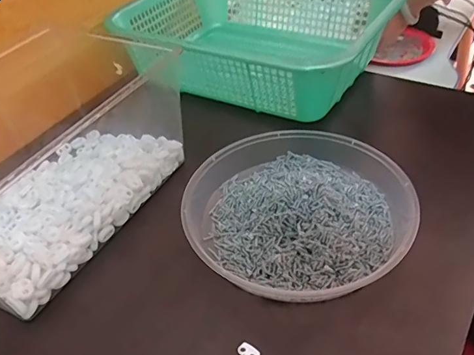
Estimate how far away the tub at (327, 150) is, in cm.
44.7
